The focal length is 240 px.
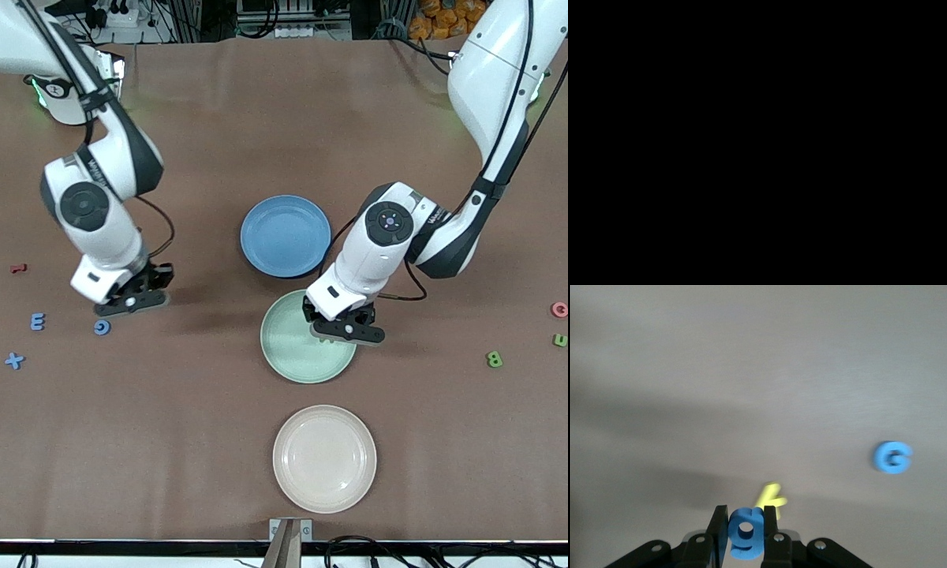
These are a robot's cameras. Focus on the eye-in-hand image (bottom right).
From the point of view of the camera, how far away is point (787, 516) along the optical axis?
23.9 cm

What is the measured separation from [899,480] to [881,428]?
0.187ft

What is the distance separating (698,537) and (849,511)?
0.176m

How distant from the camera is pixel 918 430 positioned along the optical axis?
0.233 m

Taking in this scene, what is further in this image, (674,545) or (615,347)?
(674,545)

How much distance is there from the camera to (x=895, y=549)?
0.807ft

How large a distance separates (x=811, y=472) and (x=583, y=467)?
217 millimetres

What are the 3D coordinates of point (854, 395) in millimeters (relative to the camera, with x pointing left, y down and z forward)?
(-91, -29, 228)

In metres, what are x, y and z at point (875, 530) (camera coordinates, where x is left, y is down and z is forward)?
(-0.120, 0.106, 0.243)

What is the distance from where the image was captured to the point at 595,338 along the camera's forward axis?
0.217 m

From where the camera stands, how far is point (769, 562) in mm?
92

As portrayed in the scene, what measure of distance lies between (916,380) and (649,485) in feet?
0.901

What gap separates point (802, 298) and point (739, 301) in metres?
0.057

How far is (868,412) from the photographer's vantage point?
0.755ft

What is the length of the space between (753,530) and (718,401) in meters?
0.121

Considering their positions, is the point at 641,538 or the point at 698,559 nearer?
the point at 698,559

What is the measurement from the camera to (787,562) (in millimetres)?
91

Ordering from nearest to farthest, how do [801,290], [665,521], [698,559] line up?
[698,559]
[801,290]
[665,521]

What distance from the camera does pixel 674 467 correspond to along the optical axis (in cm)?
23.1

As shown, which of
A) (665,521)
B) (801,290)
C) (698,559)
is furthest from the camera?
(665,521)

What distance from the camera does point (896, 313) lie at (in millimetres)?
221

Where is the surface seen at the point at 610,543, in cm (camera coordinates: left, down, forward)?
(14.7, 11.7, 23.8)
